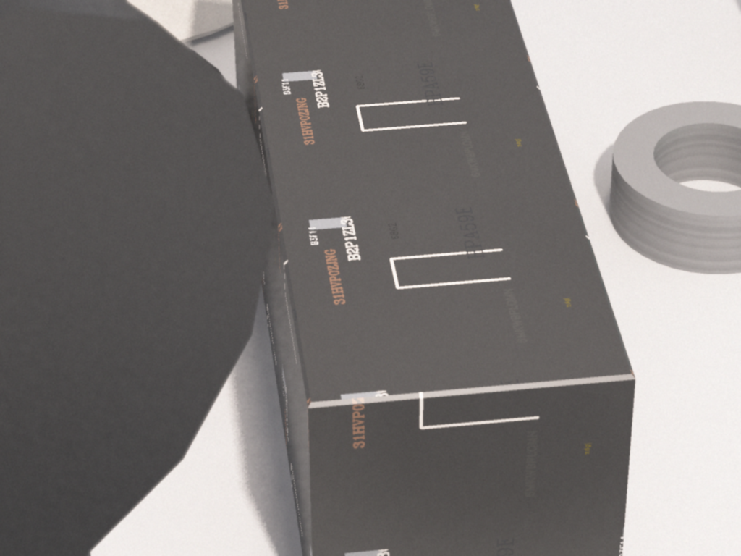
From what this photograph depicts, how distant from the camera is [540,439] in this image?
0.520 meters

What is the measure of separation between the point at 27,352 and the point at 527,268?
22.3 cm

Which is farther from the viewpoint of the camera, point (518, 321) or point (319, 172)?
point (319, 172)

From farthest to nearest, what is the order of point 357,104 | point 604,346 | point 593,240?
point 593,240, point 357,104, point 604,346

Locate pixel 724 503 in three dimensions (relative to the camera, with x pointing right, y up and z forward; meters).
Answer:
(0.083, -0.053, 0.581)

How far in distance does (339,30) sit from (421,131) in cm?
4.9

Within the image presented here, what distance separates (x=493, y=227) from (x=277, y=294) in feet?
0.189

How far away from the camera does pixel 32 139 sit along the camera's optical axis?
317mm

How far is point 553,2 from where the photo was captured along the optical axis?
0.759 metres

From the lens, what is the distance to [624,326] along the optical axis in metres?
0.634

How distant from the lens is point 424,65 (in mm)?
607

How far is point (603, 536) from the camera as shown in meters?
0.540

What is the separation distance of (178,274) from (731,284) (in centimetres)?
32.4

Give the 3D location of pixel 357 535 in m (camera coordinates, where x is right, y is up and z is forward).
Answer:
(-0.003, -0.055, 0.530)

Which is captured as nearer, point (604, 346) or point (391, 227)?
point (604, 346)

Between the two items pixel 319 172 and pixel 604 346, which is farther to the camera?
pixel 319 172

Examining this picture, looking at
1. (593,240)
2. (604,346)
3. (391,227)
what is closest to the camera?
(604,346)

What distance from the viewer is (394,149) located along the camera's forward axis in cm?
57.8

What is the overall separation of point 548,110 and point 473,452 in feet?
0.697

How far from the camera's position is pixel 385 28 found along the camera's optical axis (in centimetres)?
62.1

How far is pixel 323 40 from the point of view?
616 mm

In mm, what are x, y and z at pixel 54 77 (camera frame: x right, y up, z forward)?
(-40, 25, 314)

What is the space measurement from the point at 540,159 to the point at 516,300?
0.053m
